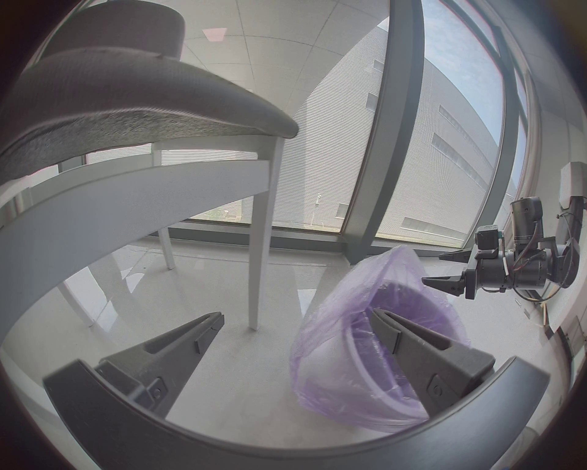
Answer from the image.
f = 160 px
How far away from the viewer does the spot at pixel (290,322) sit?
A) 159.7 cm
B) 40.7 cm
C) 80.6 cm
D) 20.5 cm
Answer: B
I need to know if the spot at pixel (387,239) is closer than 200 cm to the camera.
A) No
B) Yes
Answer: B
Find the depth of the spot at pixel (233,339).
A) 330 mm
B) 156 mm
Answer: A
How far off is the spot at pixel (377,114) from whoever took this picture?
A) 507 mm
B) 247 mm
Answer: A
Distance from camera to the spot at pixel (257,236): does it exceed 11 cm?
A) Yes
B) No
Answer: A
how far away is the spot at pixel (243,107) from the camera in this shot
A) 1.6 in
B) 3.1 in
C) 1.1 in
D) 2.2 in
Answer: B
